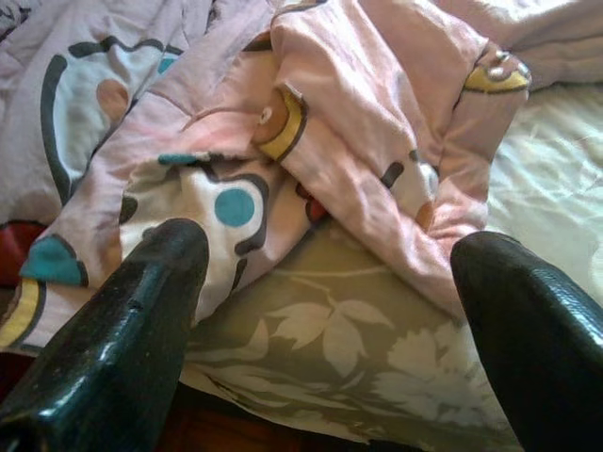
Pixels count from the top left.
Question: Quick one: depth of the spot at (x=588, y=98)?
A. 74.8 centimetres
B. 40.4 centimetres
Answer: B

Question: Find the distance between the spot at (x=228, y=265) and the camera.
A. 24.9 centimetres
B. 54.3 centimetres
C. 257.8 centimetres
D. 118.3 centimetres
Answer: A

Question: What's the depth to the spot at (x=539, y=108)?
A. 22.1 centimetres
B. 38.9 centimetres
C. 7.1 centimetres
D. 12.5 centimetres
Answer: B

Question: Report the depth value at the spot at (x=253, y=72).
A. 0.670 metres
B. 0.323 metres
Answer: B

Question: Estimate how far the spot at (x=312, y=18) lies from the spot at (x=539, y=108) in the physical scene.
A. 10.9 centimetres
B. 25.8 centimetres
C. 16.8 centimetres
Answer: B

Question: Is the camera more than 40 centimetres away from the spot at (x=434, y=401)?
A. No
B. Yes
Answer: A

